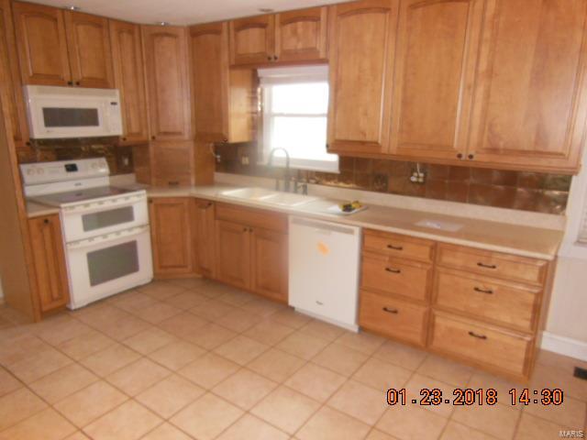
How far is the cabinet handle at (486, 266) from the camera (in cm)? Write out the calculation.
Edge pixels: (476, 264), (497, 267)
Physical span ~ 12.6 cm
Span in pixels = sqrt((497 - 476)**2 + (267 - 264)**2) = 21 px
Focal length ~ 420 px
Distance = focal length * physical span / span in pixels = 420 * 12.6 / 21 = 252.0 cm
